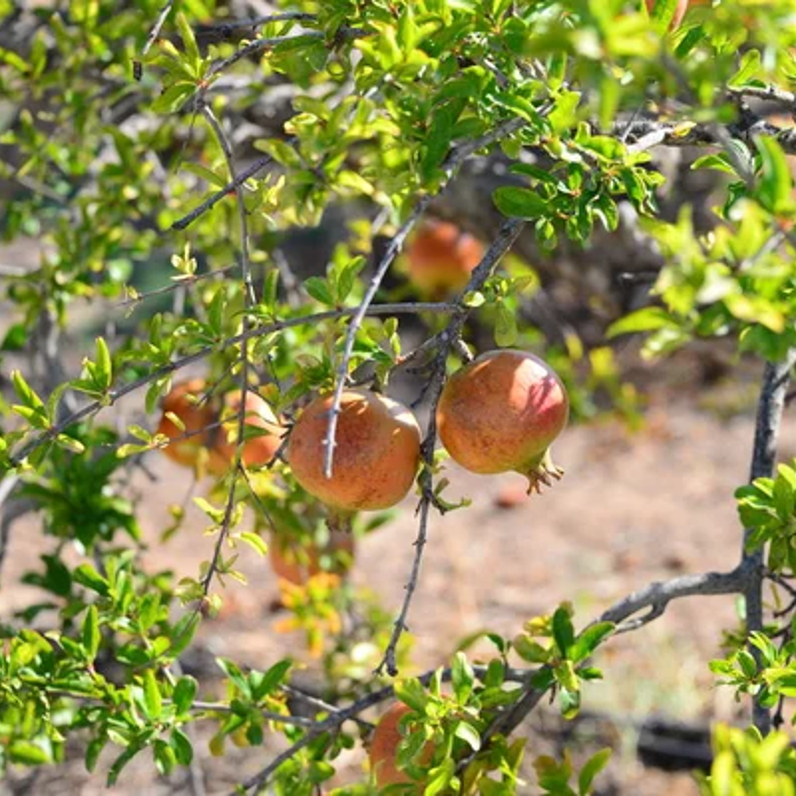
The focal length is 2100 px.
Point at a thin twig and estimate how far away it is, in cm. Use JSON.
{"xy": [243, 351], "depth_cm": 120.8}
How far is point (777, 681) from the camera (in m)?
1.18
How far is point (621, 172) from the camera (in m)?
1.20
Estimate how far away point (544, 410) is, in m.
1.23
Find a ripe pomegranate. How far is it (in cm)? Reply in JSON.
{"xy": [504, 416], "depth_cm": 120.5}
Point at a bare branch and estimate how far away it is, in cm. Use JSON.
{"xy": [430, 434], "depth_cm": 123.2}
